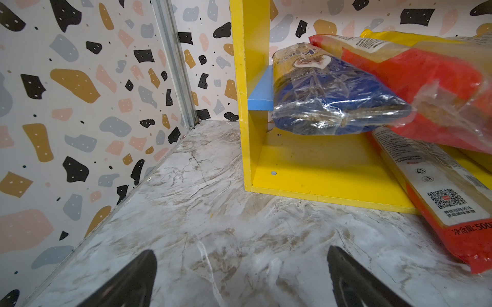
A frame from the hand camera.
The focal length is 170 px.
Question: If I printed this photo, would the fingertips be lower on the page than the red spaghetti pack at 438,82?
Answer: yes

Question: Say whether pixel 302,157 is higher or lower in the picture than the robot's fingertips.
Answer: higher

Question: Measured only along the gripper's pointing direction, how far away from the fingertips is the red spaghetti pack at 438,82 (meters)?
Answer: 0.043 m

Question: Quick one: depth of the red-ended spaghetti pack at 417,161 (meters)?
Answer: 0.249 m

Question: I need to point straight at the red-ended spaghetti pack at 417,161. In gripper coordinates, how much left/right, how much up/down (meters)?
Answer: right: 0.256 m, down: 0.023 m

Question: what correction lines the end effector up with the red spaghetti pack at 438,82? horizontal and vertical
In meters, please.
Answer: right: 0.112 m, up: 0.082 m

